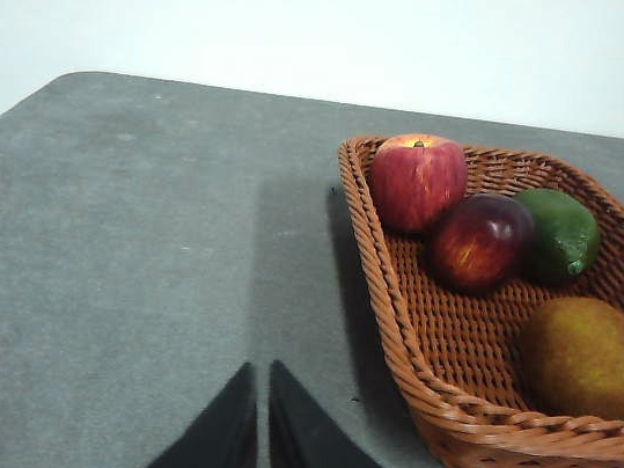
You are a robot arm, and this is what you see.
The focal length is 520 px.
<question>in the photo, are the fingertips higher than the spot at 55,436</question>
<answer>Yes.</answer>
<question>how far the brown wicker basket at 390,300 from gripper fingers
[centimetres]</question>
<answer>Estimated at 13.8 centimetres.</answer>
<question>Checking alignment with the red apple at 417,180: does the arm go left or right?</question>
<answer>I'm going with right.</answer>
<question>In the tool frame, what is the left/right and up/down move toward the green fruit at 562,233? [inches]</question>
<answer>To center the green fruit at 562,233 on the tool axis, the gripper moves 7.5 inches right and 1.4 inches down.</answer>
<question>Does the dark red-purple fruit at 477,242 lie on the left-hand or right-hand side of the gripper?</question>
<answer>From what I can see, right.</answer>
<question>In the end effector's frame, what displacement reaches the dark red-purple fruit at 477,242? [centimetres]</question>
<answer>It's 12.8 centimetres right, 3.6 centimetres down and 19.5 centimetres forward.</answer>
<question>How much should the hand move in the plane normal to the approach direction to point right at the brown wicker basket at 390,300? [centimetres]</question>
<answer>In the gripper frame, pointing the fingers straight at the brown wicker basket at 390,300 calls for a shift of 5.9 centimetres right and 3.8 centimetres down.</answer>
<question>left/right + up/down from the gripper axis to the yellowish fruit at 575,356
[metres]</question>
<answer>In the end effector's frame, pointing the fingers straight at the yellowish fruit at 575,356 calls for a shift of 0.141 metres right and 0.058 metres down.</answer>
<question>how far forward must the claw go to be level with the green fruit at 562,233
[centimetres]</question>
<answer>Approximately 21.5 centimetres.</answer>
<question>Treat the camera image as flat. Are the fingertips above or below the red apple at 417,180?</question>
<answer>In the camera image, the fingertips are below the red apple at 417,180.</answer>
